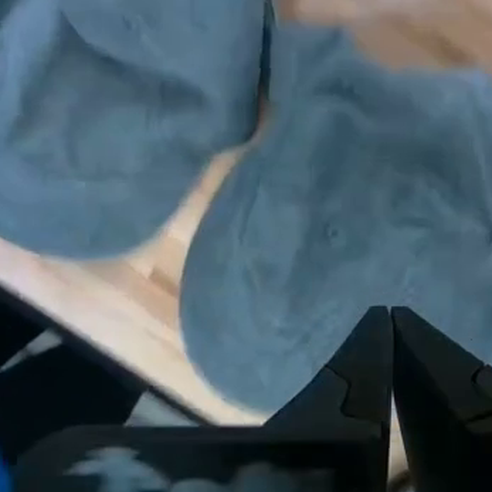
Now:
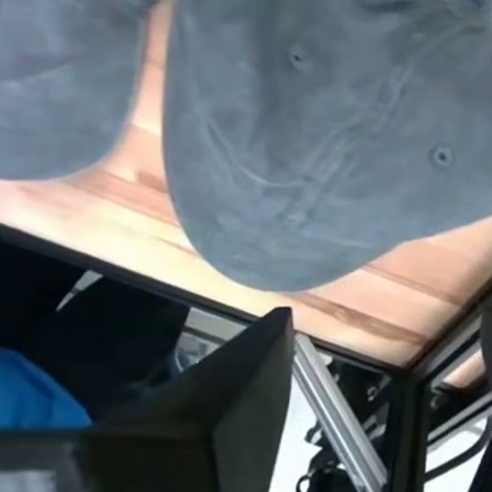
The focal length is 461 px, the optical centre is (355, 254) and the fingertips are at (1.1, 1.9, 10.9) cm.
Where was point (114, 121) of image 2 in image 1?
[150, 226]
